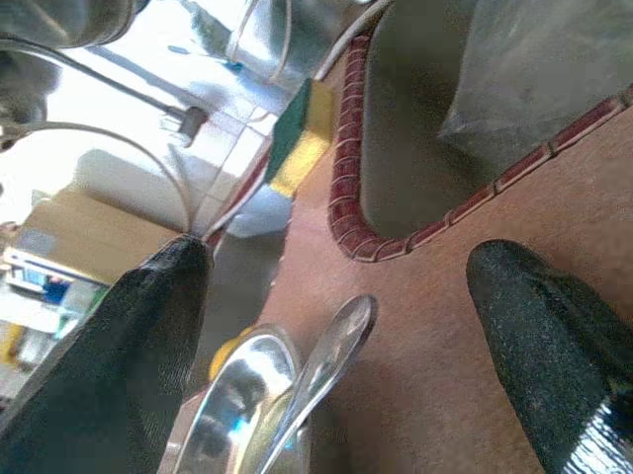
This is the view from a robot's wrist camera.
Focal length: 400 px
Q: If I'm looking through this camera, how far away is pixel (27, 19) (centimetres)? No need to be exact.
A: About 46 cm
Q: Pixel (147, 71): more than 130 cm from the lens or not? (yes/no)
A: No
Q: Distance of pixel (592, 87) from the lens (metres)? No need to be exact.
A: About 0.27 m
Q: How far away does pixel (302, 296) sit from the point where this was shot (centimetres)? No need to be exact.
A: About 22 cm
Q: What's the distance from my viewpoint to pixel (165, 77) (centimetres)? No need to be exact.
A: About 56 cm
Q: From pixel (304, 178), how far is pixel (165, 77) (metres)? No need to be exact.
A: About 0.36 m
